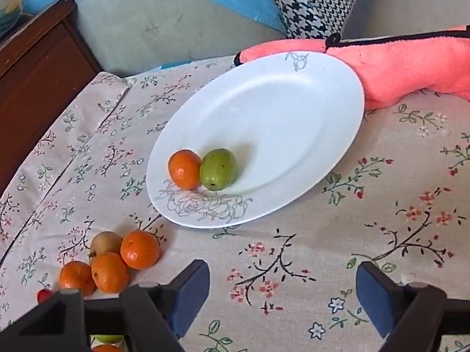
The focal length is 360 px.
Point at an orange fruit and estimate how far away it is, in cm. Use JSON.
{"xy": [141, 251], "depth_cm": 25.2}
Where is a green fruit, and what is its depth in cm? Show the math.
Position in the image: (219, 166)
Edge pixels: (218, 149), (218, 190)
Span in pixels = 190 − 149 = 41 px
Real span ≈ 3.2 cm
Distance from the camera = focal length × real span / span in pixels = 360 × 3.2 / 41 = 28.1 cm
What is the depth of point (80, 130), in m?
0.459
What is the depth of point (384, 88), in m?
0.283
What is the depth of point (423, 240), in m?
0.210
